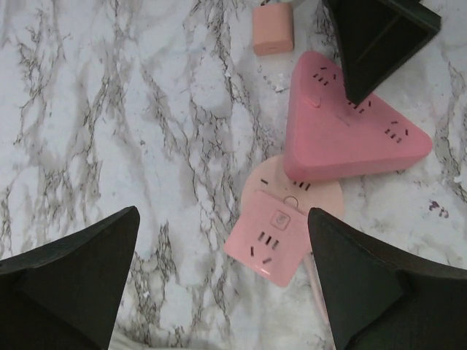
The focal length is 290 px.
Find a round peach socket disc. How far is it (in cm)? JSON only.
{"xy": [328, 197], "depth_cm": 27.4}
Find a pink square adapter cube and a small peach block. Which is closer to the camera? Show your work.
Pink square adapter cube: at (273, 236), depth: about 22.5 cm
Small peach block: at (271, 30), depth: about 29.7 cm
Depths: 22.5 < 29.7
Answer: pink square adapter cube
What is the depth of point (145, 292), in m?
0.345
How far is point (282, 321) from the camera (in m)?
0.306
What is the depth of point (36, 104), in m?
0.401
